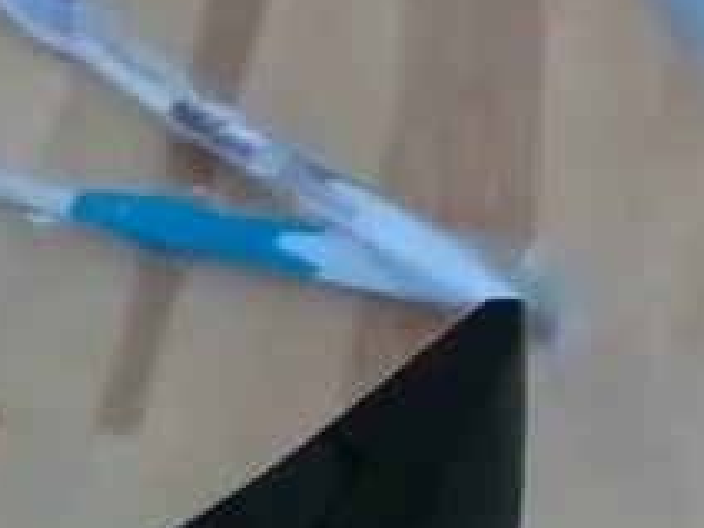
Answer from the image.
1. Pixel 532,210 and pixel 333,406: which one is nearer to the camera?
Pixel 333,406.
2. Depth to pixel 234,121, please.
Roughly 30.6 cm.
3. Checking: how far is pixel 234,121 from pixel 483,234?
Roughly 7.6 cm.
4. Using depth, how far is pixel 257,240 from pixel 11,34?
Roughly 9.5 cm.
